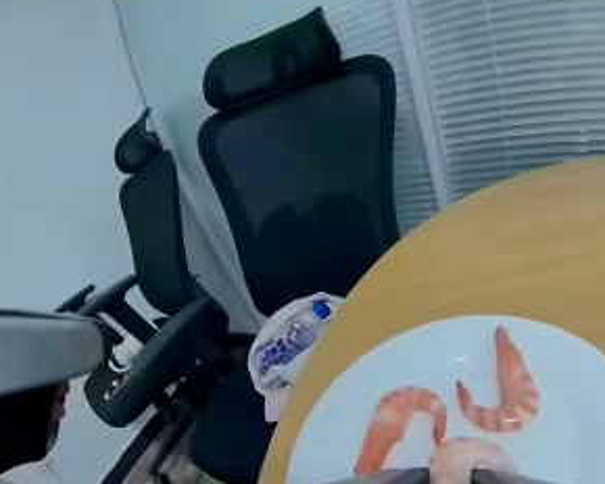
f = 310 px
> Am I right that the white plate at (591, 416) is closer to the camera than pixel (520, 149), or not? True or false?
true
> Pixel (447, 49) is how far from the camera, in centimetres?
58.4 centimetres
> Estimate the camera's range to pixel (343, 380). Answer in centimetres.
16.1 centimetres
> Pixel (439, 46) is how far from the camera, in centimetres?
59.5 centimetres
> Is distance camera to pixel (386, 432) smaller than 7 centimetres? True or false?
false
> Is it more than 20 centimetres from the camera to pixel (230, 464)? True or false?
true
